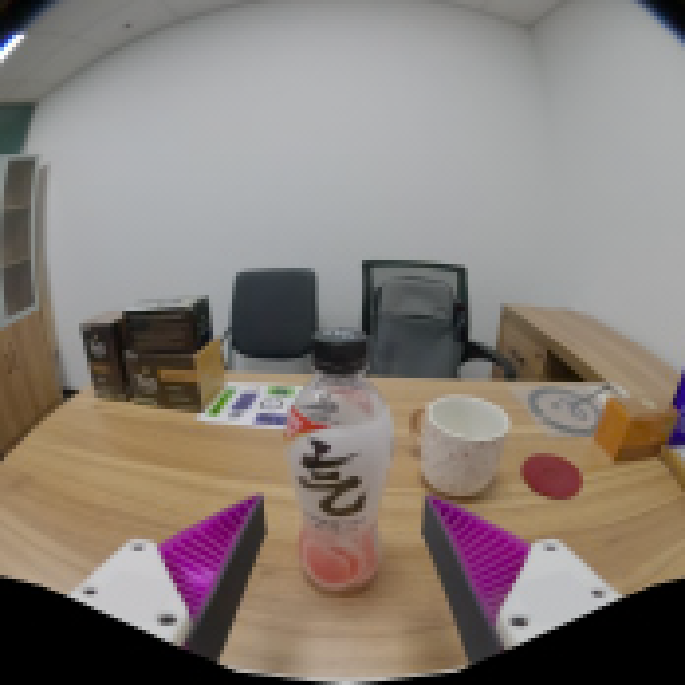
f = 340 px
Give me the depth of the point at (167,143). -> 1442 mm.
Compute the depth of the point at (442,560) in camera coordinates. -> 110 mm.
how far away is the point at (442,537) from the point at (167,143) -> 2025 mm.
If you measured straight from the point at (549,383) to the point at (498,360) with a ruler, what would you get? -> 509 mm.
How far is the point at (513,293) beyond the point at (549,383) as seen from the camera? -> 1048 mm.
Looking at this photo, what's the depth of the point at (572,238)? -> 1376 mm.
